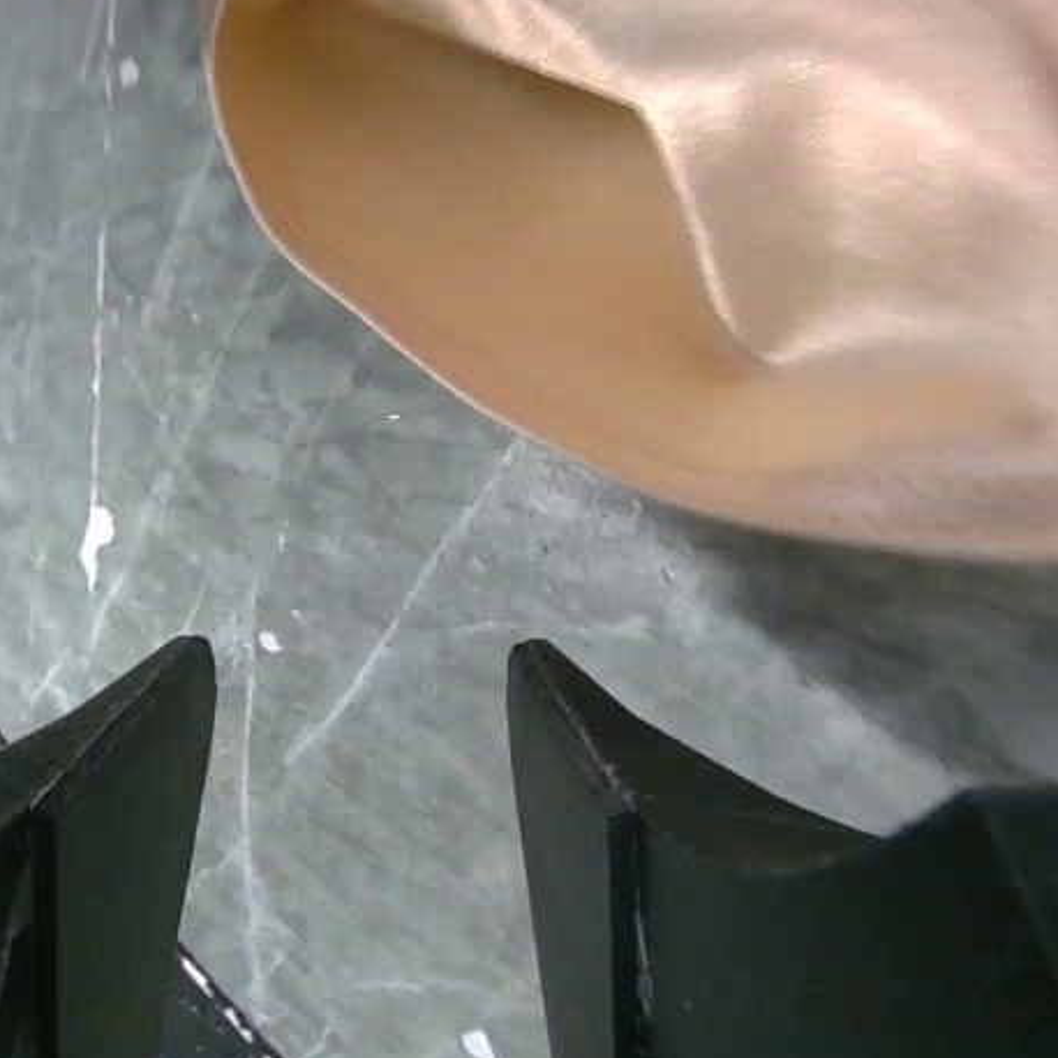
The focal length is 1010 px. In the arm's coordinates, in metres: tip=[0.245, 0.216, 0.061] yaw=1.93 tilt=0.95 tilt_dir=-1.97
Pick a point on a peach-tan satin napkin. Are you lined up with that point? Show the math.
Peach-tan satin napkin: at (867, 248)
Where the gripper would land if lowered vertically: (565, 580)
Error right in the image ≈ 0.063 m
Error up in the image ≈ 0.059 m
Image right, in the arm's axes = (cos(yaw), sin(yaw)) = (cos(1.93), sin(1.93)) = (-0.352, 0.936)
Image up, in the arm's axes = (-sin(yaw), cos(yaw)) = (-0.936, -0.352)
Move = error right × image right + error up × image up = 0.063 × (-0.352, 0.936) + 0.059 × (-0.936, -0.352) = (-0.077, 0.038) m
Goal = tip + move = (0.245, 0.216) + (-0.077, 0.038) = (0.168, 0.254) m
Distance to move = √((-0.077)² + 0.038²) = 0.086 m
Lined up (within 0.02 m)? 0.086 ≥ 0.02, so no
